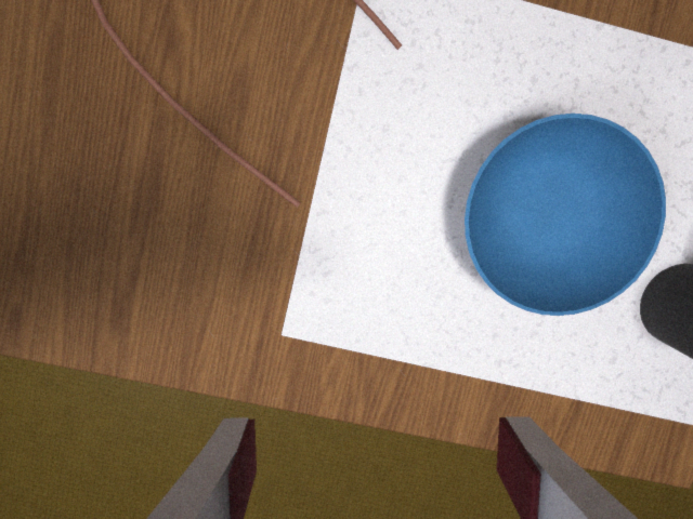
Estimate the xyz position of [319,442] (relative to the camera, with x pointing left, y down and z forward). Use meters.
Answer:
(0.071, 0.493, 1.414)

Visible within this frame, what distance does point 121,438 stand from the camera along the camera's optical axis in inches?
54.92

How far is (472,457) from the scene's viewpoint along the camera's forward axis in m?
1.436

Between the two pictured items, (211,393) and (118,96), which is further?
(211,393)

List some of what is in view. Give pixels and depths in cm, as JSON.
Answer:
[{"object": "bowl", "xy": [565, 214], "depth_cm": 41.8}]

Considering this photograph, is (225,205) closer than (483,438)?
Yes

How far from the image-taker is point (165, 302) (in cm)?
42.7

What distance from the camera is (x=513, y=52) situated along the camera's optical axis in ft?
1.301

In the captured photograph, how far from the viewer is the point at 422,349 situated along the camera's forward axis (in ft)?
1.444

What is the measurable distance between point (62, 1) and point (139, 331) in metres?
0.254

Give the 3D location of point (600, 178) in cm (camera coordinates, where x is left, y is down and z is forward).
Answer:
(-19.5, -6.2, 40.5)

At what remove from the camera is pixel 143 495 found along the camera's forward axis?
4.689 ft

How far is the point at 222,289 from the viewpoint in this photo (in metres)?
0.426

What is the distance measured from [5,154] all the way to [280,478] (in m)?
1.235

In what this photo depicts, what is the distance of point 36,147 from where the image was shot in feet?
1.315

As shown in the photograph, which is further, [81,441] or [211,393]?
[81,441]

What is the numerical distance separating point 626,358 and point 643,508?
1.347m

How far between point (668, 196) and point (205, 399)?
122.1 centimetres
